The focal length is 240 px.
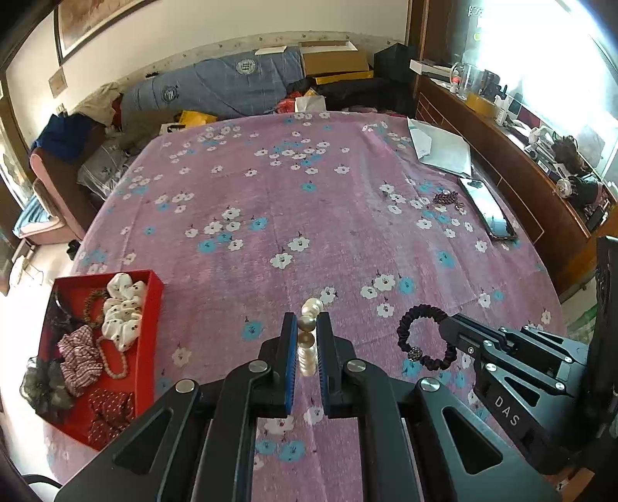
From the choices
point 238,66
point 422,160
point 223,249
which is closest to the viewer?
point 223,249

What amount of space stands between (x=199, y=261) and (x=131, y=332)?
5.19 inches

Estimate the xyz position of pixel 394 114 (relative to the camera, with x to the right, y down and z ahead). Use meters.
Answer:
(0.462, -0.759, 1.033)

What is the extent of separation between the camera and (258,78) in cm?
113.8

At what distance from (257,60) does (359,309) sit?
1.561 metres

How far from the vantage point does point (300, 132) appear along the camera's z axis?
0.487 meters

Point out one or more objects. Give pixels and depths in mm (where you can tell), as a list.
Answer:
- white pearl bracelet (307, 340)
- purple flowered cloth (309, 216): 336 mm
- red box (150, 308): 229 mm
- black ring (425, 338)
- wooden sideboard (513, 169)

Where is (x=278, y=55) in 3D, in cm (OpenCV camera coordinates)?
(-18.0, -124.4, 105.5)

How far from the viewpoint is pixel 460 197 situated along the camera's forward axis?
369 millimetres

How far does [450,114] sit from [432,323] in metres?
0.833

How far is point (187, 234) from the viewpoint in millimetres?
321

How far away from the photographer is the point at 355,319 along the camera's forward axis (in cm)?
24.9

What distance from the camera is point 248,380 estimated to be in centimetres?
7.1

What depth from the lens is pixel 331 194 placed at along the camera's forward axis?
0.362 meters

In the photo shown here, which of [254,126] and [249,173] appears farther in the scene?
[254,126]

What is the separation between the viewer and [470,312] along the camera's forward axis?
24.6 cm

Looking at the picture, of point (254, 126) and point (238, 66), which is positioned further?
point (238, 66)

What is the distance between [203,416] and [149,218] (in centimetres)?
38.8
